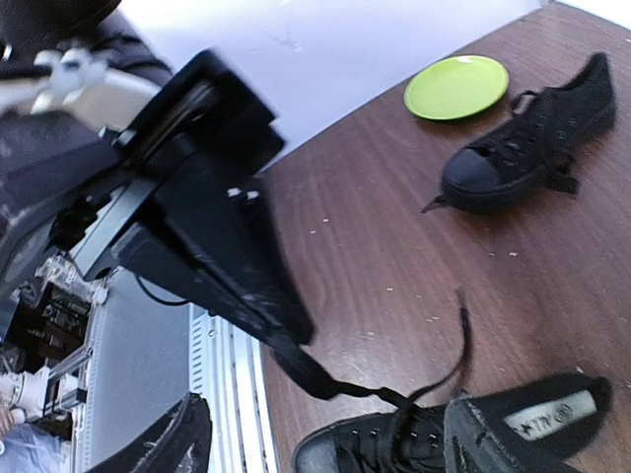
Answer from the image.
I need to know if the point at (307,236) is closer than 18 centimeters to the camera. no
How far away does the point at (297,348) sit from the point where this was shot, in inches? Around 4.5 inches.
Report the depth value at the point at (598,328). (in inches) Estimated at 7.7 inches.
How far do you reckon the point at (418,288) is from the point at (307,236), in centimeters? Around 17.5 centimeters.
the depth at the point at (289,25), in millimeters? I'd estimate 472 millimeters.
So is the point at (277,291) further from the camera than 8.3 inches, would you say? no
